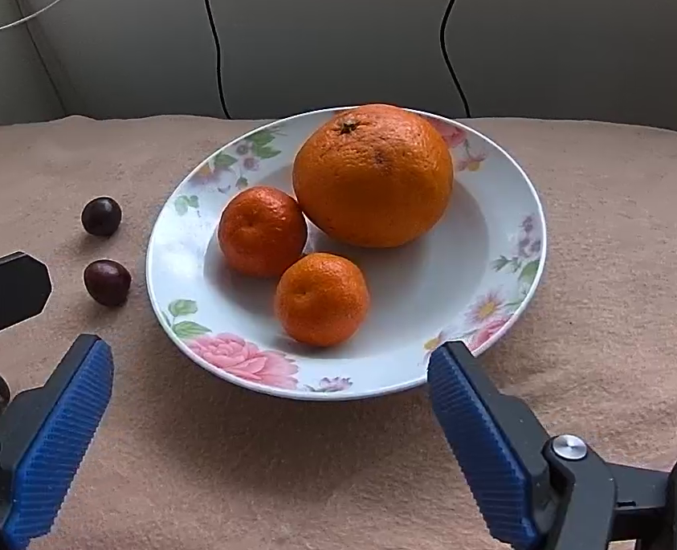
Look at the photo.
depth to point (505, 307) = 7.0 in
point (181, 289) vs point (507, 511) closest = Point (507, 511)
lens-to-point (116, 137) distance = 13.5 in
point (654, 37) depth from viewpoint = 13.5 in
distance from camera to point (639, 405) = 6.7 in
